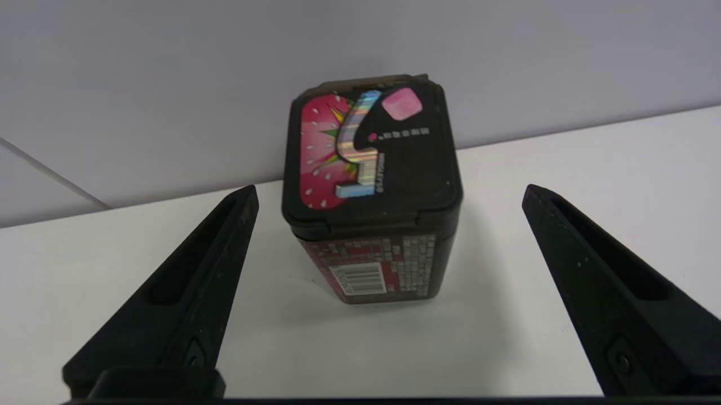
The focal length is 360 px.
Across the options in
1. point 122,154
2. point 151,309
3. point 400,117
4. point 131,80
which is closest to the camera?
point 151,309

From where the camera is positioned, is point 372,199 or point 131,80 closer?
point 372,199

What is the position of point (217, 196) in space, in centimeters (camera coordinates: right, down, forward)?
(-7.5, -0.4, 19.1)

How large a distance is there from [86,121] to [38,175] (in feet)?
0.165

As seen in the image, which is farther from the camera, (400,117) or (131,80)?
(131,80)

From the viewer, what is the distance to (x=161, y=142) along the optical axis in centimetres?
15.6

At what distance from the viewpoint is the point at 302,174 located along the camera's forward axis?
0.087 metres

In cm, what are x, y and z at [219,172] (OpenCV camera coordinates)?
(-6.9, -1.6, 18.0)

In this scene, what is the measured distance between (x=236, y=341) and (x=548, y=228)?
0.132m

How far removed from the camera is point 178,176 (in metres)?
0.177

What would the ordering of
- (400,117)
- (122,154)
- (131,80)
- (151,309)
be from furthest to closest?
(122,154) → (131,80) → (400,117) → (151,309)

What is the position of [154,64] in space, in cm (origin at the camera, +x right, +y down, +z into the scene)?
(-7.0, -4.8, 12.3)

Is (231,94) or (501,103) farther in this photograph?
(501,103)

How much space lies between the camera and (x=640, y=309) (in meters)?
0.068

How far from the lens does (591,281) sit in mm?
83

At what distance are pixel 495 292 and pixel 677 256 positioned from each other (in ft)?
0.260

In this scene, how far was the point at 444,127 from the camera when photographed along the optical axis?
3.48 inches

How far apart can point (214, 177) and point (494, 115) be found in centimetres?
14.0

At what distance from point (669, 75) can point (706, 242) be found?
0.075 metres

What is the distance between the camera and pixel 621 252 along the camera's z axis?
0.084m

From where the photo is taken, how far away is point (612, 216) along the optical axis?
0.164m

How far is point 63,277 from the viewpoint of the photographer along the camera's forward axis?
18.0 centimetres

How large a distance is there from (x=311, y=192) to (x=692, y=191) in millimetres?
183
